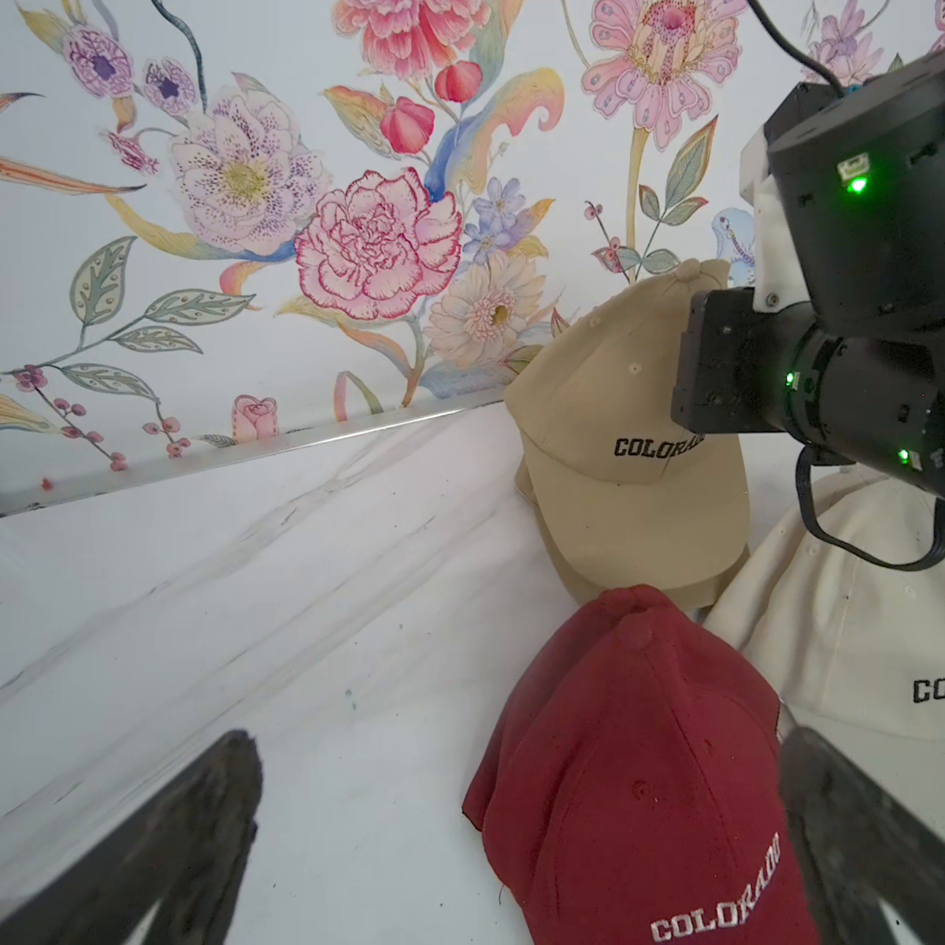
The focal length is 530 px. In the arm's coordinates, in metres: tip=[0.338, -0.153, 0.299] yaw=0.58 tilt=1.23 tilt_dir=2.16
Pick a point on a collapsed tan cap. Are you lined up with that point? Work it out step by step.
Collapsed tan cap: at (883, 651)
Where the gripper would land if it went straight down: (525, 917)
Gap right in the image ~ 0.216 m
Gap up in the image ~ 0.114 m
Image right, in the arm's axes = (cos(yaw), sin(yaw)) = (cos(0.58), sin(0.58)) = (0.836, 0.548)
Image up, in the arm's axes = (-sin(yaw), cos(yaw)) = (-0.548, 0.836)
Move = gap right * image right + gap up * image up = 0.216 * (0.836, 0.548) + 0.114 * (-0.548, 0.836) = (0.118, 0.214) m
New position = tip + move = (0.338, -0.153) + (0.118, 0.214) = (0.456, 0.061) m
Length of the move = sqrt(0.118**2 + 0.214**2) = 0.244 m
Lined up (within 0.02 m)? 0.244 >= 0.02, so no
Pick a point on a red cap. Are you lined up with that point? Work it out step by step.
Red cap: at (626, 812)
Where the gripper would land if it went straight down: (525, 917)
Gap right in the image ~ 0.046 m
Gap up in the image ~ 0.030 m
Image right, in the arm's axes = (cos(yaw), sin(yaw)) = (cos(0.58), sin(0.58)) = (0.836, 0.548)
Image up, in the arm's axes = (-sin(yaw), cos(yaw)) = (-0.548, 0.836)
Move = gap right * image right + gap up * image up = 0.046 * (0.836, 0.548) + 0.030 * (-0.548, 0.836) = (0.022, 0.050) m
New position = tip + move = (0.338, -0.153) + (0.022, 0.050) = (0.360, -0.103) m
Length of the move = sqrt(0.022**2 + 0.050**2) = 0.055 m
Lined up (within 0.02 m)? 0.055 >= 0.02, so no
